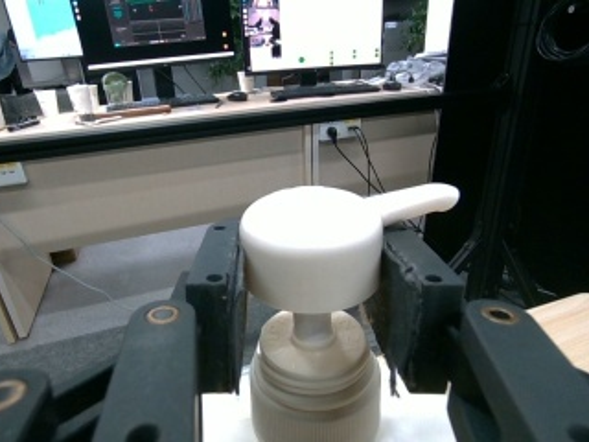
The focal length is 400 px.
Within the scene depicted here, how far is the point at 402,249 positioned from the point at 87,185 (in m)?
1.400

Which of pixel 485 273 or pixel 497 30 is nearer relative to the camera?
pixel 497 30

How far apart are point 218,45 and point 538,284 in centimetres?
146.2

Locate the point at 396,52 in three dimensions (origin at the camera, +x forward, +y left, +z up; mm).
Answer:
(4590, -1154, 1914)

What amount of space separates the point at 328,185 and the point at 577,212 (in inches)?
32.03

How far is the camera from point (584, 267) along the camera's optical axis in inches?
46.72

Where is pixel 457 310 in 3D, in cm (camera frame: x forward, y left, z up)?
(7.8, -3.1, -1.7)

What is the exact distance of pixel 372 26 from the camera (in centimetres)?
166.8

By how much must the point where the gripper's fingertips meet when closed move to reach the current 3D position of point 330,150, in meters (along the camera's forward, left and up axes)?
(1.449, -0.133, 0.282)

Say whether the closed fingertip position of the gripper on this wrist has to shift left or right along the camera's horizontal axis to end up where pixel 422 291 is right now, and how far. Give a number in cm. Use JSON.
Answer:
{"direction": "right", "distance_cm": 2.0}

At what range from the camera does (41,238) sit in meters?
1.302

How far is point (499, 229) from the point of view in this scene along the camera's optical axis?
1315 millimetres

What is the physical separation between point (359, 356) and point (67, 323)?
1.683 m

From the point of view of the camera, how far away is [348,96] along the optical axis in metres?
1.509

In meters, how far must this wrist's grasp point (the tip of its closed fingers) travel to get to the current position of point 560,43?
1.219

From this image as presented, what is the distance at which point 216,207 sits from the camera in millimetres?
1493

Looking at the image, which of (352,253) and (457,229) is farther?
(457,229)

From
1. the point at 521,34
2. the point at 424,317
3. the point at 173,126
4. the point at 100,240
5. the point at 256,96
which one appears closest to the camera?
the point at 424,317

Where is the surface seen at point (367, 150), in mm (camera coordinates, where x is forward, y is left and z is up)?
(1608, -287, 282)

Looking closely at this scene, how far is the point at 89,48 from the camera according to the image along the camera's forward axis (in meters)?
1.439

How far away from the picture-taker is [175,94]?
1.696 m

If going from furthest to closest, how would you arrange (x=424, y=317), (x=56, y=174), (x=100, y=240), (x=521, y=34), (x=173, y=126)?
(x=100, y=240) > (x=56, y=174) > (x=521, y=34) > (x=173, y=126) > (x=424, y=317)

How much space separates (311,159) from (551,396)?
1.511 m

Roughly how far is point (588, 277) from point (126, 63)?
1.710 metres

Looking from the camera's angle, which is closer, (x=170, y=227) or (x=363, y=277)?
(x=363, y=277)

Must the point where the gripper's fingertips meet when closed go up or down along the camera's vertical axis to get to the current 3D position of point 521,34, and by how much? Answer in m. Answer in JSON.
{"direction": "up", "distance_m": 0.506}

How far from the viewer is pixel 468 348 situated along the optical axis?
6.9 centimetres
